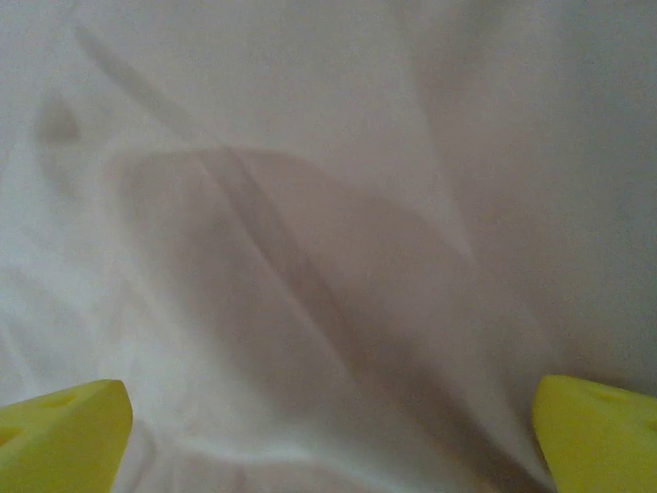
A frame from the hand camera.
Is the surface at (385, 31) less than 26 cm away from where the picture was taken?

Yes.

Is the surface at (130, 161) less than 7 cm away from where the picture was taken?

No.

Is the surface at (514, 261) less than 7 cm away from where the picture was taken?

No.

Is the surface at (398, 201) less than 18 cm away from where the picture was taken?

Yes.

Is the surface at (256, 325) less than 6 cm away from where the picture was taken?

No.

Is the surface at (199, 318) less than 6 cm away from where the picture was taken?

No.

